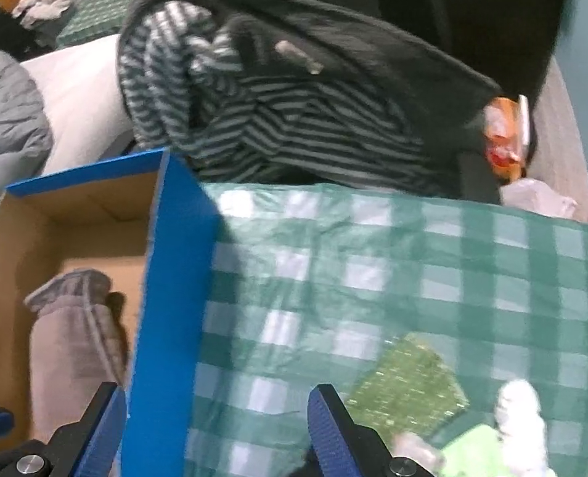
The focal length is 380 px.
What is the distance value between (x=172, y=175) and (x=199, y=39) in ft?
0.751

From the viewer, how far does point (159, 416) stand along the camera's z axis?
0.246m

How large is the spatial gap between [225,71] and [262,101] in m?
0.108

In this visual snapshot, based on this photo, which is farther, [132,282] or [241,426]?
[132,282]

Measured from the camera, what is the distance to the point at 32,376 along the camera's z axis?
27.4cm

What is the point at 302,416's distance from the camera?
0.290 metres

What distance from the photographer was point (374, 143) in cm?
52.8

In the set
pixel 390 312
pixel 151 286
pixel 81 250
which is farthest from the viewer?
pixel 81 250

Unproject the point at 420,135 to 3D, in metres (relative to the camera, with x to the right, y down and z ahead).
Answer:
(0.174, -0.142, 0.484)

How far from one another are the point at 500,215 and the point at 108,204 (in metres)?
0.398

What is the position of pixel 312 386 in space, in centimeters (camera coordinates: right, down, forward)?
(1.8, 12.2, 29.9)

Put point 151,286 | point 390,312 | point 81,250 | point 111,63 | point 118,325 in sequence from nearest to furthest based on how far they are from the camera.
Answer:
point 151,286 < point 390,312 < point 118,325 < point 81,250 < point 111,63

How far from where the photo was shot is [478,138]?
18.28 inches

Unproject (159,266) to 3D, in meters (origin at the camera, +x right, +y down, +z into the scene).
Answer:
(-0.096, 0.019, 0.261)

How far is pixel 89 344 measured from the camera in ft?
0.983

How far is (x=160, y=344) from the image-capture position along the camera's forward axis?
257 millimetres

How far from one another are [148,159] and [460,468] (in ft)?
1.173

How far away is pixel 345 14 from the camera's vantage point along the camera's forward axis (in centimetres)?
39.5

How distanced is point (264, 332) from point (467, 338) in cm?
18.0

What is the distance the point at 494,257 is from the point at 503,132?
0.615m

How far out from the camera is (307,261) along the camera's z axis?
34.7 centimetres

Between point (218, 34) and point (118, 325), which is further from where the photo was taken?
point (218, 34)
